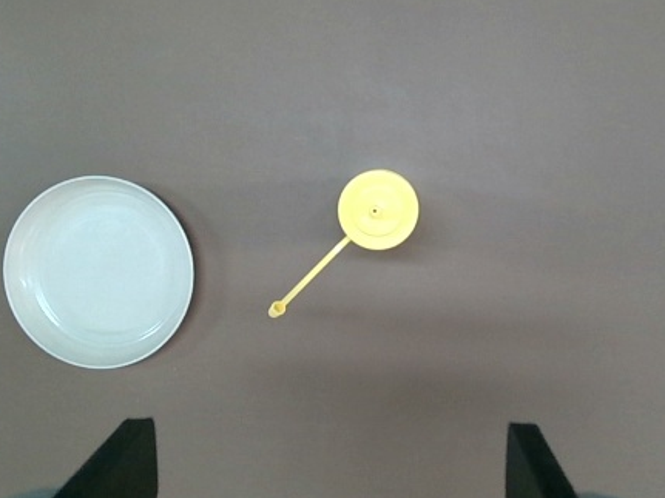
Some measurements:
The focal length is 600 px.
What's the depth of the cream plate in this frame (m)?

~0.626 m

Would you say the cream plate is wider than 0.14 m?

Yes

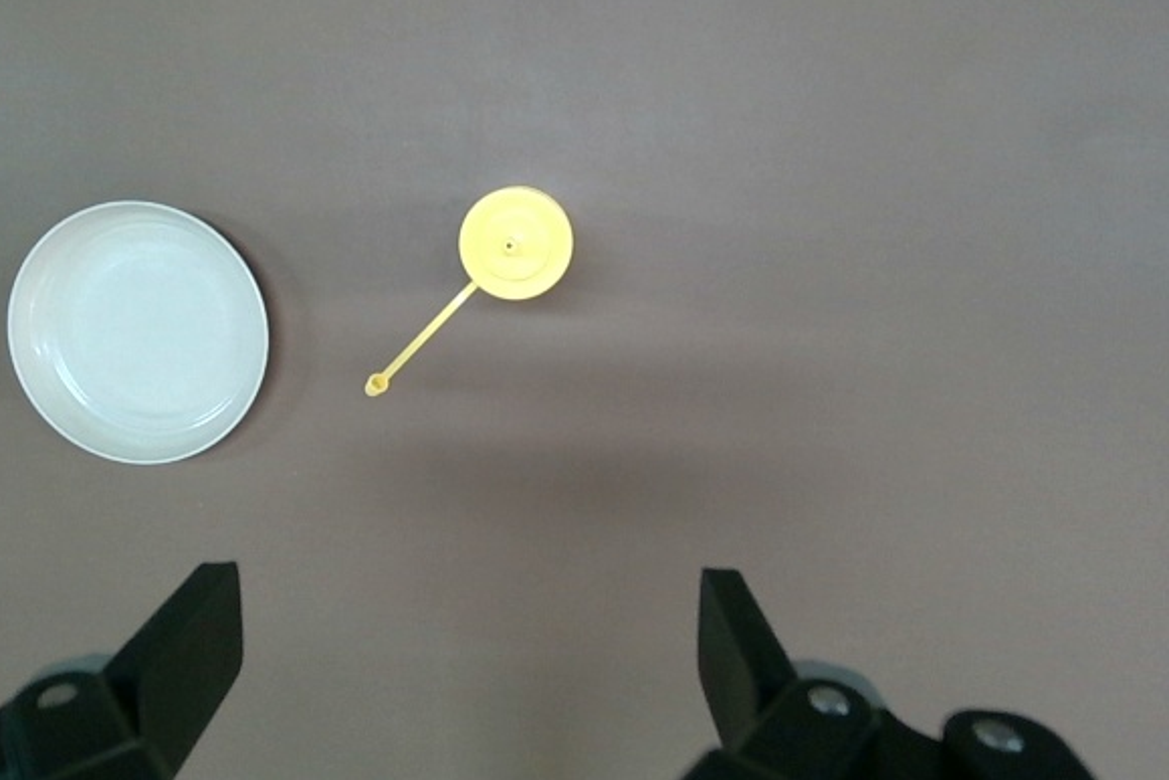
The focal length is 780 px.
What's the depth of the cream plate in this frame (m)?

~0.598 m

